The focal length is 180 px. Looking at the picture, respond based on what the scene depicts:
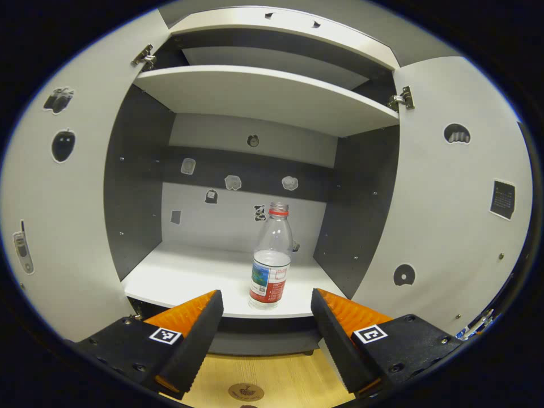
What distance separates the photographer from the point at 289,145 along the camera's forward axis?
49.5 cm

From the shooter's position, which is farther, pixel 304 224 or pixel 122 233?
pixel 304 224

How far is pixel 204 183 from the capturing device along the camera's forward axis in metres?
0.477

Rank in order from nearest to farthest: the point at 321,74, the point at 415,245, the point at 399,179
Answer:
the point at 415,245, the point at 399,179, the point at 321,74

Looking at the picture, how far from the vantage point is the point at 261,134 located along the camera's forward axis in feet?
1.563

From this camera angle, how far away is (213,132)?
45.2 centimetres

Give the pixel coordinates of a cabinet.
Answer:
(258, 96)

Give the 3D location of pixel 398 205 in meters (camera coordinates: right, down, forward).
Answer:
(0.207, 0.003, 0.244)

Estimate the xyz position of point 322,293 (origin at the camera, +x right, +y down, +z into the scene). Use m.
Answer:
(0.041, 0.082, 0.126)

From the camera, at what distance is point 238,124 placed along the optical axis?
46.0 cm

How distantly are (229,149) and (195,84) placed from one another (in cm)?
24.2

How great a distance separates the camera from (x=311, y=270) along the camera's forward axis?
48.3cm

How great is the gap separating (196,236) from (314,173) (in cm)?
41.2

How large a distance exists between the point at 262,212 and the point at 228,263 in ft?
0.626

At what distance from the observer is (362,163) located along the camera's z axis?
14.87 inches

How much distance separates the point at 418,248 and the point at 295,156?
413mm

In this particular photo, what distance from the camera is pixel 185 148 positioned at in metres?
0.445

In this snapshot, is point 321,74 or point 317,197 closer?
point 321,74
